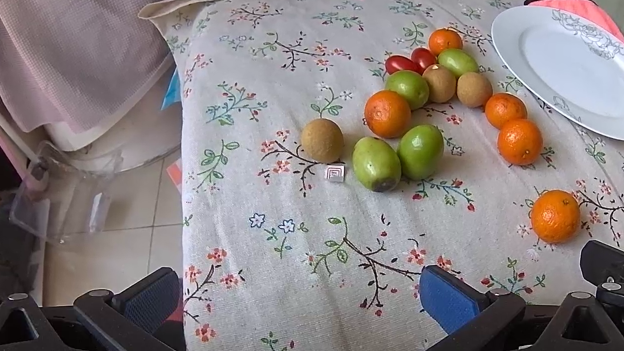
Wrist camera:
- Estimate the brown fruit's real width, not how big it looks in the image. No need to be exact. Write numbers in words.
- three centimetres
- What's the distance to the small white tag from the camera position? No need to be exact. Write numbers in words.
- twenty-four centimetres
